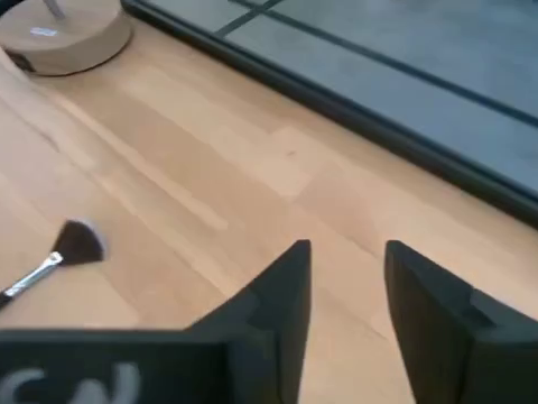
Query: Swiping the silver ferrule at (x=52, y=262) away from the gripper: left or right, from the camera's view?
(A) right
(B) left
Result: (B)
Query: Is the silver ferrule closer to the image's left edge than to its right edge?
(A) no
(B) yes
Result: (B)
